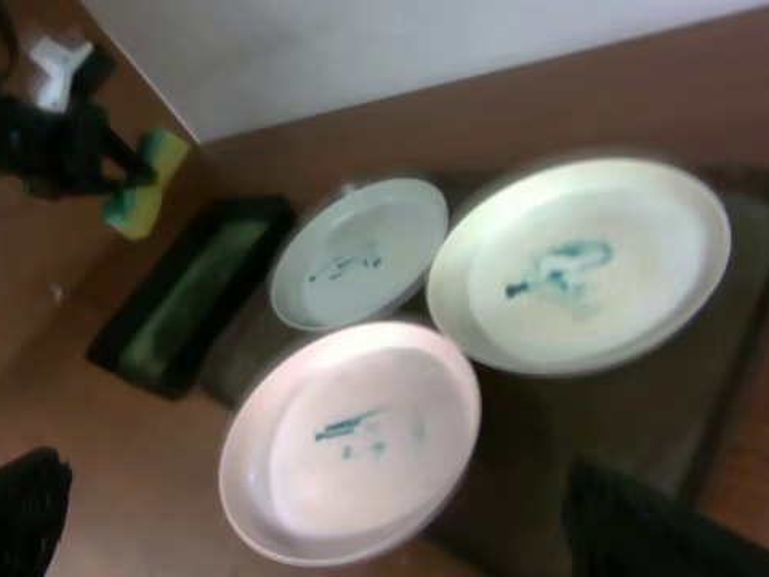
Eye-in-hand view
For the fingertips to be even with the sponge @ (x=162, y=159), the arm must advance 41 cm.
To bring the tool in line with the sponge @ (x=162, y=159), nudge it left.
